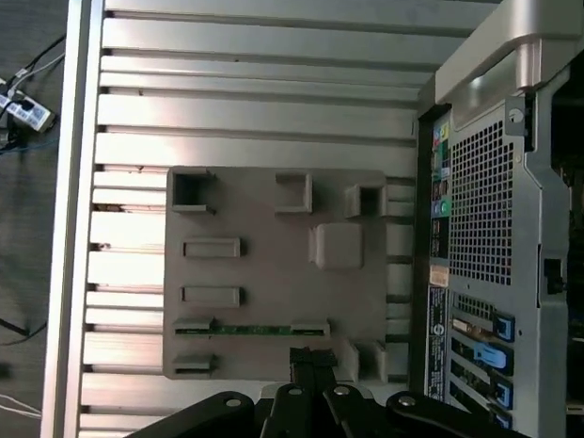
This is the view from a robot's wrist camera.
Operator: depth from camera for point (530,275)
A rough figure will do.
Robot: Maybe 22cm.
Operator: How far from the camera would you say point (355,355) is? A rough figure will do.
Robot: Approximately 33cm.
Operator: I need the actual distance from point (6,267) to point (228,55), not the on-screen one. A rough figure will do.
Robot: My estimate is 121cm.
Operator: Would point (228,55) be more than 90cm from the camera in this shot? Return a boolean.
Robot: False
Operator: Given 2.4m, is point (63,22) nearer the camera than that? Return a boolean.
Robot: True
